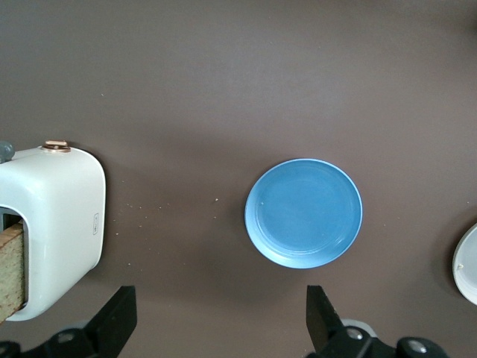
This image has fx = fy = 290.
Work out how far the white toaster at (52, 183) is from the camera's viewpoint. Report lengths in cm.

37.3

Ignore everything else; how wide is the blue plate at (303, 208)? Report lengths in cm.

19.6

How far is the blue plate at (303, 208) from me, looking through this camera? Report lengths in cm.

50.7

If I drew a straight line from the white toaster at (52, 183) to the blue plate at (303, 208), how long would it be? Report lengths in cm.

38.3

